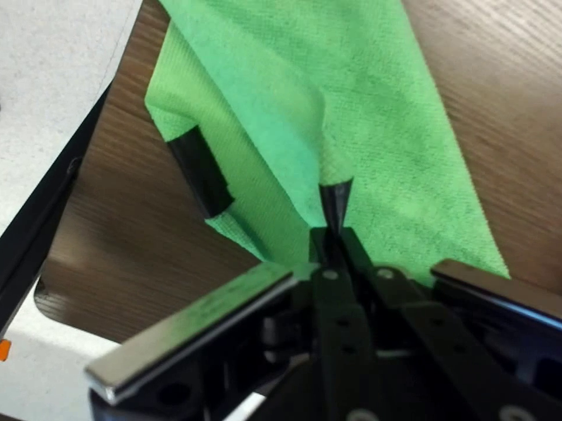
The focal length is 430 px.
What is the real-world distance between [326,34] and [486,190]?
0.135 metres

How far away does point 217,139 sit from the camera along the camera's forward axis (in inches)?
9.31

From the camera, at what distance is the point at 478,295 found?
118 millimetres

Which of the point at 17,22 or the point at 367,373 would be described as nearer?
the point at 367,373

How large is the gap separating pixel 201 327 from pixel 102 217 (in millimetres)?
178

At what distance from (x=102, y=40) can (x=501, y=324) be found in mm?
983

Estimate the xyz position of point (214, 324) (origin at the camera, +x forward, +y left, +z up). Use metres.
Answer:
(0.101, 0.016, -0.027)

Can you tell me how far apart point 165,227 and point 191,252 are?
23mm

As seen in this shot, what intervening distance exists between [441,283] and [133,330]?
0.723 ft

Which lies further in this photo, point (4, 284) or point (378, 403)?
point (4, 284)

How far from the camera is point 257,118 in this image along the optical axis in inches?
8.52

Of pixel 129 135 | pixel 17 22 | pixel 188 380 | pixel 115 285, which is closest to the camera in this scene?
pixel 188 380

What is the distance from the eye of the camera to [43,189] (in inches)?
10.36

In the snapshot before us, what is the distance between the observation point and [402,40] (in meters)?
0.201

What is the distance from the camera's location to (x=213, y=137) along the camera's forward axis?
23.6cm

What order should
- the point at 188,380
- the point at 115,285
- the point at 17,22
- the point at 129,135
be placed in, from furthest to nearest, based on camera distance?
the point at 17,22 > the point at 115,285 > the point at 129,135 > the point at 188,380

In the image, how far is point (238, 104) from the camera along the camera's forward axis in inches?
8.51

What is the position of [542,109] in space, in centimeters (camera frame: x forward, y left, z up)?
(24.5, -14.6, 5.6)

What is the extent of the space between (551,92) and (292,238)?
0.165 metres

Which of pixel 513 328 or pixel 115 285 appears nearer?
pixel 513 328

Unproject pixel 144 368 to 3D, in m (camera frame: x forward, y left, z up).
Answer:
(0.086, 0.028, -0.032)

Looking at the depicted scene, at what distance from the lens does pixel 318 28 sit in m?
0.202

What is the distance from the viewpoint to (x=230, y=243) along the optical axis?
26.3cm
